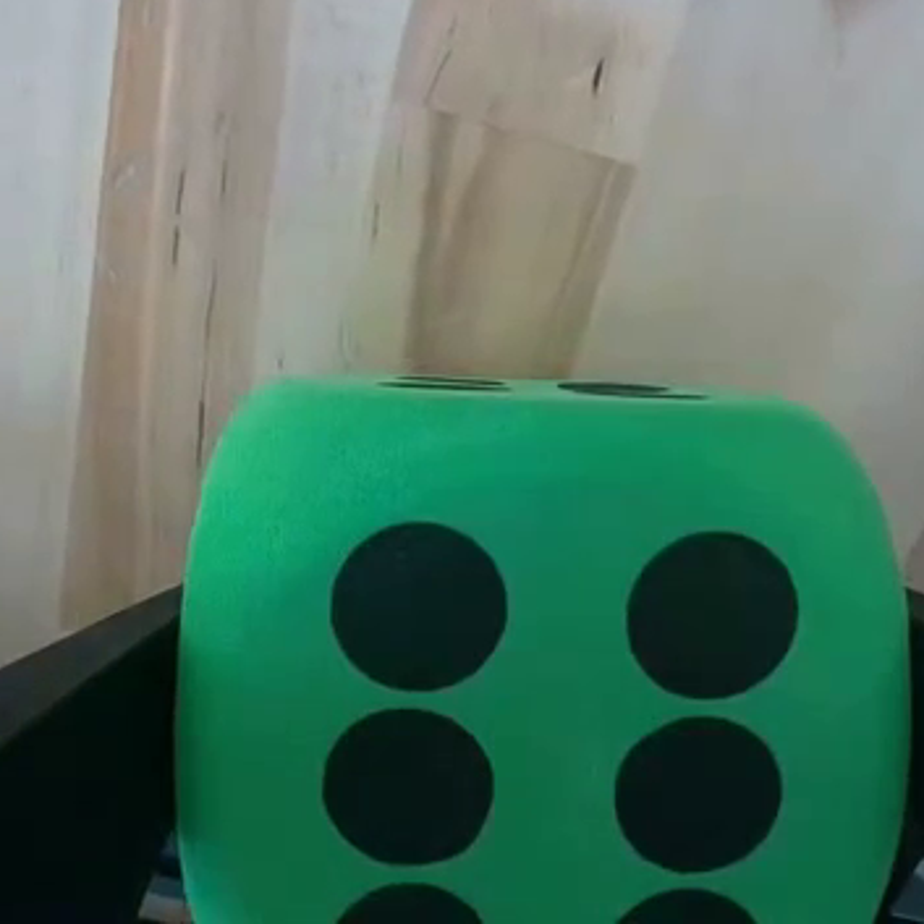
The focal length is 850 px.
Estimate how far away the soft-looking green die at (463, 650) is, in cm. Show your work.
Actual size: about 7.4 cm
Opposite edges: (181, 650), (904, 650)
Size in the image = 904 - 181 = 723 px
Depth = focal length * actual size / size in the image = 850 * 7.4 / 723 = 8.7 cm
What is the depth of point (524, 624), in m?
0.081
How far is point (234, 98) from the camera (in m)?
0.142
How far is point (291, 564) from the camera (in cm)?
8.1
